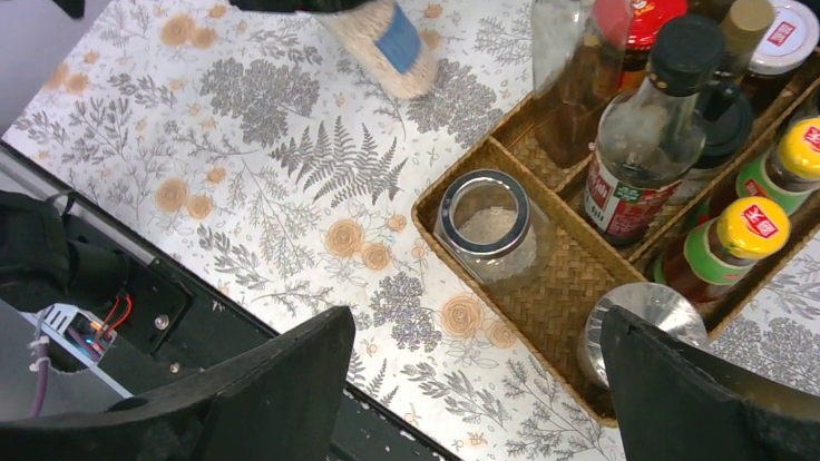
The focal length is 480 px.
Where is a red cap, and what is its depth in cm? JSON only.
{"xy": [612, 13], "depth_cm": 29.2}
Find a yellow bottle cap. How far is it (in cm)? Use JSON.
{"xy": [752, 225], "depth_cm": 25.1}
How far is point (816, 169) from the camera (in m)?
0.256
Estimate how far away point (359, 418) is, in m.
0.444
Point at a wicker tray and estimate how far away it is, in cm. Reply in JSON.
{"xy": [588, 267], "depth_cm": 44.8}
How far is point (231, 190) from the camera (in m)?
0.523
